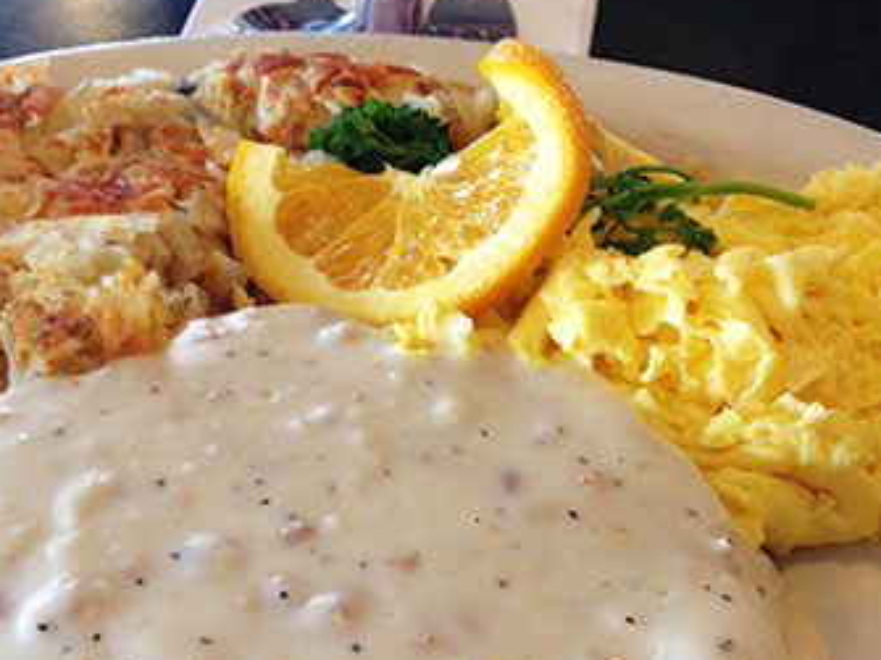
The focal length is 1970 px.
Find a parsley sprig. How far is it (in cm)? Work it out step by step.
Position in the image: (664, 209)
Endpoints: (585, 211), (813, 201)
Size in pixels = √((813 − 585)² + (211 − 201)²) = 228 px
Physical size ≈ 4.8 cm
Depth = focal length × physical size / size in pixels = 1970 × 4.8 / 228 = 41.5 cm
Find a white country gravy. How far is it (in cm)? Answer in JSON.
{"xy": [351, 637], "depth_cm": 31.3}
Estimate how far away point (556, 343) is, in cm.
38.4
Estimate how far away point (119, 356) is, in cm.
37.4
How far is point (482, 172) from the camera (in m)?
0.404
